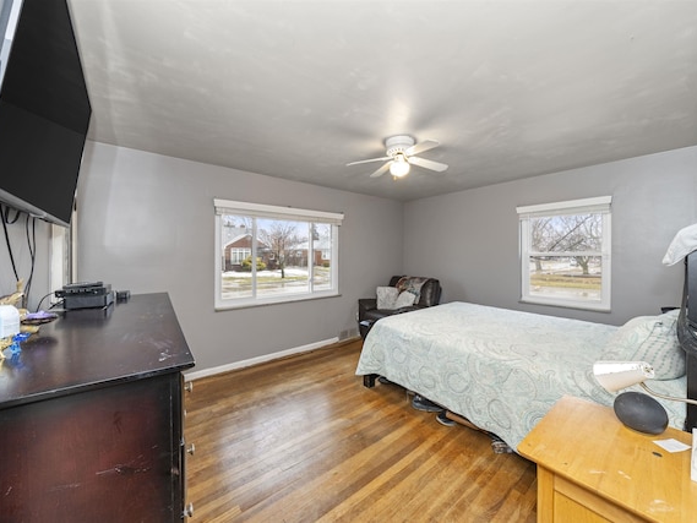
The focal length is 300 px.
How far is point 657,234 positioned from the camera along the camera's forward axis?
8.98 ft

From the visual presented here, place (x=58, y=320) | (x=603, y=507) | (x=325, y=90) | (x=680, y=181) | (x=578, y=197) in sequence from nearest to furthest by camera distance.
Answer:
1. (x=603, y=507)
2. (x=58, y=320)
3. (x=325, y=90)
4. (x=680, y=181)
5. (x=578, y=197)

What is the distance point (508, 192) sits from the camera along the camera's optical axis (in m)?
3.80

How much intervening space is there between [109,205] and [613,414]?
381 centimetres

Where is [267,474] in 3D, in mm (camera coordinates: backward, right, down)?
(-1835, -488, 1305)

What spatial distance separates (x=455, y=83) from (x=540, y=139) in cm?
126

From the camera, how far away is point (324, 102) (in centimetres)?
195

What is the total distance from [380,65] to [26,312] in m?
2.03

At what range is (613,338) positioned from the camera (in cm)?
178

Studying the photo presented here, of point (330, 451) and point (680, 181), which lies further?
point (680, 181)

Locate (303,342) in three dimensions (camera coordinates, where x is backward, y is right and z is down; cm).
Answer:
(-407, -60, 110)

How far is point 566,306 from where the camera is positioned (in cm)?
331

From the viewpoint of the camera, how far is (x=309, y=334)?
4128 mm

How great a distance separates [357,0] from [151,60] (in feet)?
3.73

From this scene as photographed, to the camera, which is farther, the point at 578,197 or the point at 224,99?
the point at 578,197

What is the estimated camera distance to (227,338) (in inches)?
136

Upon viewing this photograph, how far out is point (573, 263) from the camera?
10.9 ft

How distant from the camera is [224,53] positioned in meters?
1.51

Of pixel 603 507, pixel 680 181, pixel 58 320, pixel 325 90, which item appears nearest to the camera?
pixel 603 507

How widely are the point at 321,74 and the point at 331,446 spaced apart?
7.82ft

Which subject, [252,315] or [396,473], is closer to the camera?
[396,473]

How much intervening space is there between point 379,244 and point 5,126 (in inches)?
168

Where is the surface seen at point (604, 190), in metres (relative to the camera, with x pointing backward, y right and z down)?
(-3.03, 2.74, -0.76)
